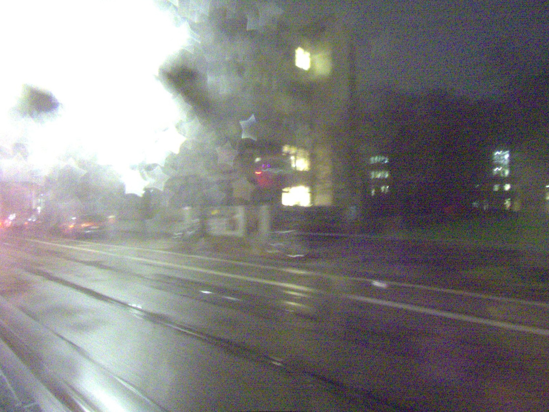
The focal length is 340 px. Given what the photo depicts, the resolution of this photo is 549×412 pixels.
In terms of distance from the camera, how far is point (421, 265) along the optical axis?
909 centimetres

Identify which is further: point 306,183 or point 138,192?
point 138,192

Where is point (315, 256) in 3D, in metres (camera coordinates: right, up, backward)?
(1.32, -1.60, -11.13)

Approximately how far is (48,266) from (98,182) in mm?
50794

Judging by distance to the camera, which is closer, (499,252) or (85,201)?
(499,252)

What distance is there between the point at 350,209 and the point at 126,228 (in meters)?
26.3

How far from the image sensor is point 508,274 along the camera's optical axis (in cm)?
749

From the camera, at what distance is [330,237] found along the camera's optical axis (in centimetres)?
1762

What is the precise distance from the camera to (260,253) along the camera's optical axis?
11642 mm

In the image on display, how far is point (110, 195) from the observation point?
51.5 metres

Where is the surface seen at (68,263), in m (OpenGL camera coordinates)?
(-6.22, -1.69, -10.35)

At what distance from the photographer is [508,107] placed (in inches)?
272

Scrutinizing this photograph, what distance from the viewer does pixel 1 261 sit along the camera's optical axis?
445 inches

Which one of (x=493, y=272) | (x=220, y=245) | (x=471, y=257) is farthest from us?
(x=220, y=245)

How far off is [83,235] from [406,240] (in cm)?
1850

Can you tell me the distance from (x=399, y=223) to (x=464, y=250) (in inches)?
520

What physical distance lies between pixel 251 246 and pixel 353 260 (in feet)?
13.6

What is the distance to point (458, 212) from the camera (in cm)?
4425

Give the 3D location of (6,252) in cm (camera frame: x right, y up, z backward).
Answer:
(-1110, -186, -1416)

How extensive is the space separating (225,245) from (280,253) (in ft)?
8.62

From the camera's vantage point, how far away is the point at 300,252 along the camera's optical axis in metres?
12.1

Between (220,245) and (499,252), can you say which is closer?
(499,252)

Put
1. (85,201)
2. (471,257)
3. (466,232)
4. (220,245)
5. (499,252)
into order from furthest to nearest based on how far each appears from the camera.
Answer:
(85,201)
(466,232)
(220,245)
(499,252)
(471,257)
